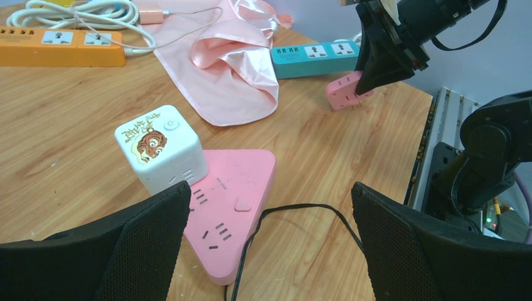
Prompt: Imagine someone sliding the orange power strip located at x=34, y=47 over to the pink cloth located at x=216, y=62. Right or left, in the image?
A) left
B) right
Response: B)

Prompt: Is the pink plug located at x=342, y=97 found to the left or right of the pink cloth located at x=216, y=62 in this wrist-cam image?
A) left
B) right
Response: B)

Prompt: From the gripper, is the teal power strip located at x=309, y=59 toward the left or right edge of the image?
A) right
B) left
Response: A)

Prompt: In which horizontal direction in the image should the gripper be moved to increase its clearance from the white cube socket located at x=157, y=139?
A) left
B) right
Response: B)

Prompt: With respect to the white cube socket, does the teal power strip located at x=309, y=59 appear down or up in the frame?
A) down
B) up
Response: B)

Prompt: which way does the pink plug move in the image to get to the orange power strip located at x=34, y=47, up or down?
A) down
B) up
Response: B)

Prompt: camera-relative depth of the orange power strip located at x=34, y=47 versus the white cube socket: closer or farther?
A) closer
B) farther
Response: B)

